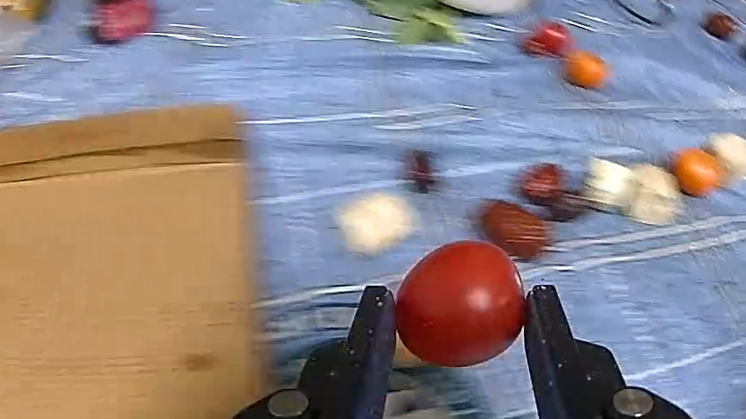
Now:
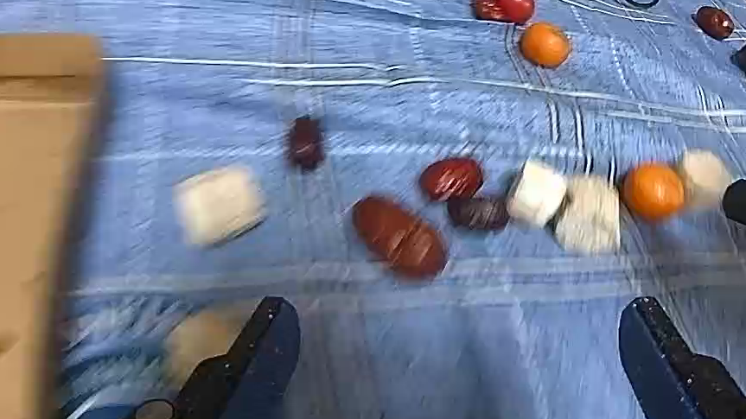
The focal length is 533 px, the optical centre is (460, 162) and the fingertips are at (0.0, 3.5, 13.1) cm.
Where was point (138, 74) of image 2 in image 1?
[262, 134]
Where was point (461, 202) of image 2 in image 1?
[552, 199]
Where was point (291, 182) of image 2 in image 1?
[418, 202]
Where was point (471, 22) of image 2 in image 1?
[523, 60]
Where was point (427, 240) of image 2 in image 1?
[533, 231]
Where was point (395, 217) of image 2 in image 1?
[510, 213]
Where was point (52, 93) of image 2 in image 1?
[196, 156]
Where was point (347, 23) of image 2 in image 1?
[424, 74]
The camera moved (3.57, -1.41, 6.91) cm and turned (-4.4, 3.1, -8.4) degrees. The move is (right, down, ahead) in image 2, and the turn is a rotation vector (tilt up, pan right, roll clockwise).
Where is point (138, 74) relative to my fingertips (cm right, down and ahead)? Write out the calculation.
In image 1: (262, 134)
Lens distortion: too large to triangulate
Estimated depth ≈ 24.9 cm
Right of the camera ≈ -17.5 cm
Down from the camera ≈ -4.8 cm
Offset = (right, down, depth) - fingertips = (-17.5, -4.8, 24.9) - (0.0, 3.5, 13.1) = (-17.5, -8.3, 11.8) cm
Would the fingertips close on that exact spot? no
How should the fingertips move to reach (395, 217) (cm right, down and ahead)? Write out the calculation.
In image 1: (510, 213)
Lens distortion: small
With the camera's turn undone = (510, 213) rotated by (4.4, -3.1, 8.4) degrees = (476, 177)
Parallax in x = 476 - 395 = 81 px
Pixels from centre = 476 - 460 = 16 px
Depth = (focal length * move right - pixels from centre * move ahead) / parallax = (533 * 3.57 - 16 * 6.91) / 81 = (1902.81 - 110.56) / 81 = 1792.25 / 81 = 22.1 cm
Right of the camera = (x - centre x) * depth / focal length = (395 - 460) * 22.1 / 533 = -2.7 cm
Down from the camera = (y - centre y) * depth / focal length = (217 - 162) * 22.1 / 533 = 2.3 cm
Offset = (right, down, depth) - fingertips = (-2.7, 2.3, 22.1) - (0.0, 3.5, 13.1) = (-2.7, -1.2, 9.0) cm
Would the fingertips close on that exact spot? no
